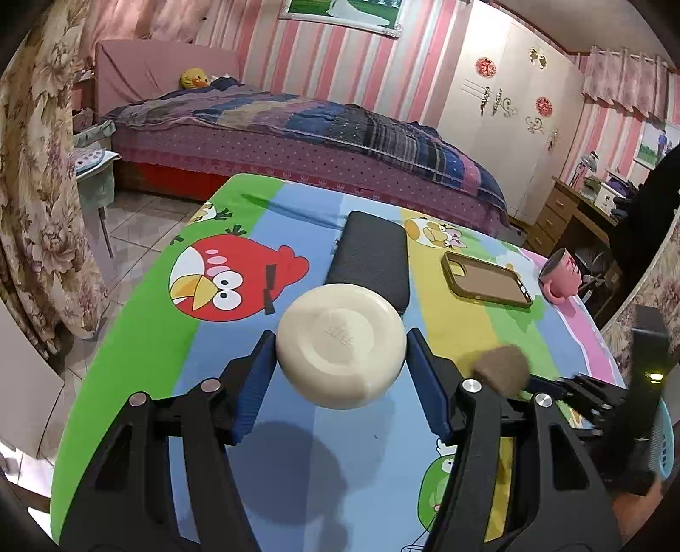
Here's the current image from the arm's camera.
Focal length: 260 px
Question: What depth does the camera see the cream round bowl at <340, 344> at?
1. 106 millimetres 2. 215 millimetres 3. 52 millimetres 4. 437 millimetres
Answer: 1. 106 millimetres

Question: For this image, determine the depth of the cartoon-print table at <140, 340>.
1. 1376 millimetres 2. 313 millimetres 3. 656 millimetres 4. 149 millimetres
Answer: 4. 149 millimetres

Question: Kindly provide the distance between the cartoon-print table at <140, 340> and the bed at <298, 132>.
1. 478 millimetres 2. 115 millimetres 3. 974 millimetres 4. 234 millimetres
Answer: 3. 974 millimetres

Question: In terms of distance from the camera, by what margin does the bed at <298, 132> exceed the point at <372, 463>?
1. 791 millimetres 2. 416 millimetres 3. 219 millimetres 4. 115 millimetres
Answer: 1. 791 millimetres

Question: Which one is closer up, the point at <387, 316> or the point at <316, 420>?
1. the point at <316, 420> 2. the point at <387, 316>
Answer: 2. the point at <387, 316>

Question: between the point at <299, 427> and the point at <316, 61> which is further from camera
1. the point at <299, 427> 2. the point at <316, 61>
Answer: 2. the point at <316, 61>

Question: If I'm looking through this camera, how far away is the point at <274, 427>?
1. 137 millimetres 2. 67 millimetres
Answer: 1. 137 millimetres

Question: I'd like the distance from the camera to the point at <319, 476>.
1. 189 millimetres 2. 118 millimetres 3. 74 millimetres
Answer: 2. 118 millimetres

